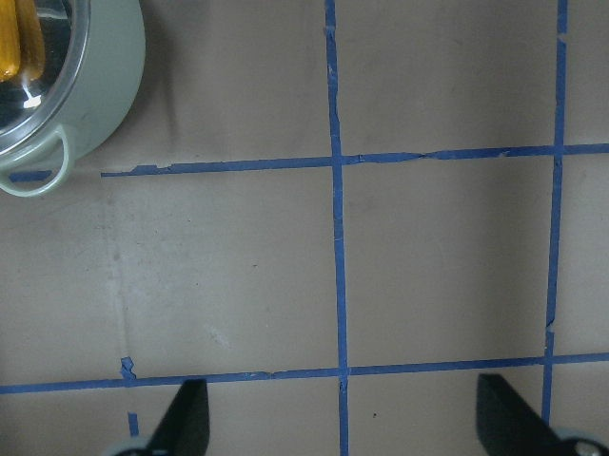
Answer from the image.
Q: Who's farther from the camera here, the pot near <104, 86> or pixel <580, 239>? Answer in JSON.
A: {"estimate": "pixel <580, 239>"}
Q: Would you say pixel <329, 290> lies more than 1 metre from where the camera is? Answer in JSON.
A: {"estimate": false}
